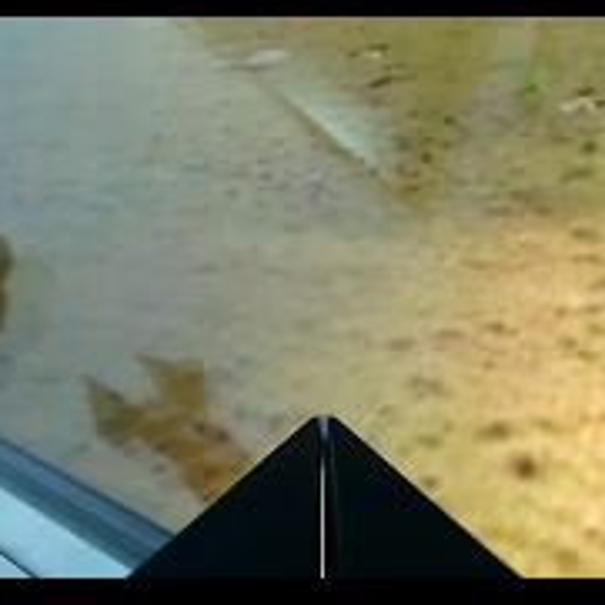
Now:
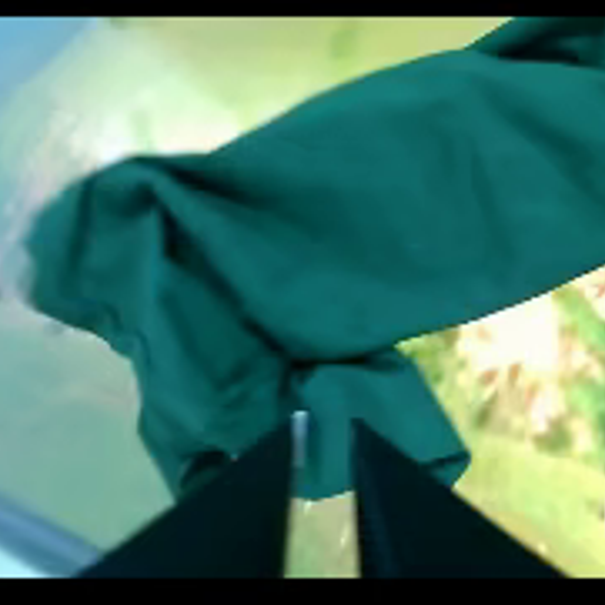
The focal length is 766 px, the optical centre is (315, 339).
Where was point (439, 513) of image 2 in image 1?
on the gripper
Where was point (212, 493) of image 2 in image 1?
on the gripper
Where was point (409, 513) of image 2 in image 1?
on the gripper
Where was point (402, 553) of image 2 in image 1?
on the gripper
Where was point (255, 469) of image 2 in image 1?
on the gripper
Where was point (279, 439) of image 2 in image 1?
on the gripper
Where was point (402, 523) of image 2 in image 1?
on the gripper
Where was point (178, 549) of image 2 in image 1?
on the gripper
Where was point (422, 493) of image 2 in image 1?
on the gripper
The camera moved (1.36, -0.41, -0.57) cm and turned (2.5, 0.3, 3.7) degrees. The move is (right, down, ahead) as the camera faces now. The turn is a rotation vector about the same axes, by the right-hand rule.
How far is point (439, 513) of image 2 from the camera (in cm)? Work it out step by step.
Same point in image 1: it moves with the camera, so can't triangulate
Estimated depth ≈ 14.1 cm
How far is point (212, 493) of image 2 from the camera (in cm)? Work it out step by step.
Same point in image 1: it moves with the camera, so can't triangulate
Estimated depth ≈ 14.9 cm
